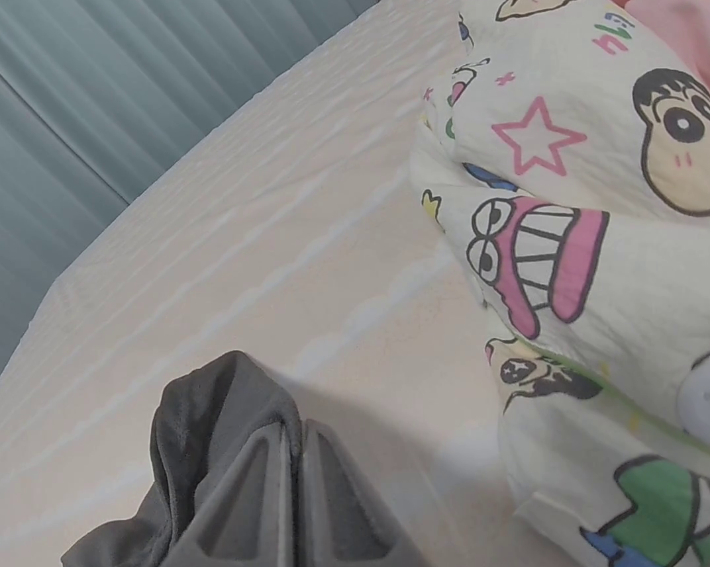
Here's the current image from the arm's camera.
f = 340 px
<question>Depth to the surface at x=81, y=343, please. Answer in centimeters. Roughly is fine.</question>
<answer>35 centimetres.</answer>
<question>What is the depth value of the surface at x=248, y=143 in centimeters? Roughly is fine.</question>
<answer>51 centimetres.</answer>
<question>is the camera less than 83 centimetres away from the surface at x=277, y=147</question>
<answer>Yes.</answer>
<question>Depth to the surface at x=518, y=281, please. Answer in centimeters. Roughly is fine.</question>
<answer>9 centimetres.</answer>
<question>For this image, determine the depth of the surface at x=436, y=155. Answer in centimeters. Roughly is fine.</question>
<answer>14 centimetres.</answer>
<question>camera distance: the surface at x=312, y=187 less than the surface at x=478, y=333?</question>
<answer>No.</answer>
